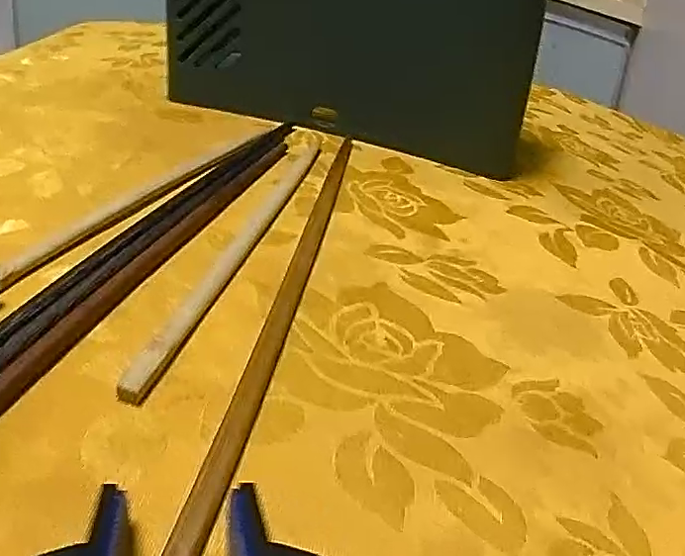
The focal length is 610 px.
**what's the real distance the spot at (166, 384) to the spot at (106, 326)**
32 millimeters.

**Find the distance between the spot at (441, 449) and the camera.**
154 millimeters.

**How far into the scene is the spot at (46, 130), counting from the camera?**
299 millimeters.

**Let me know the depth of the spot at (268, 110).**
342 millimeters.

